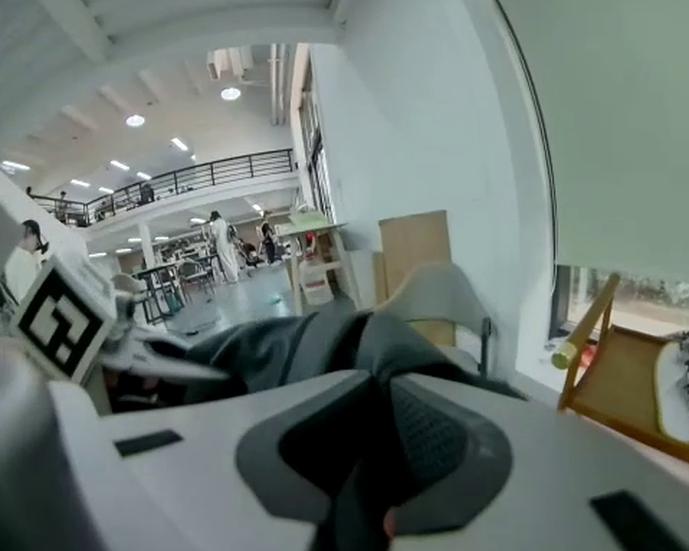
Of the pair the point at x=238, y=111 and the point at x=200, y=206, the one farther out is the point at x=200, y=206.
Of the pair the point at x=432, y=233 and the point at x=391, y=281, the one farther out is the point at x=391, y=281.
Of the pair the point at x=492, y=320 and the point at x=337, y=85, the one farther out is the point at x=337, y=85.
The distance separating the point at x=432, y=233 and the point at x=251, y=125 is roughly 6.45 meters.
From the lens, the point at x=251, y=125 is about 5.10 meters away.
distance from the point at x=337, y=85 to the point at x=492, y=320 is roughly 2.25 meters
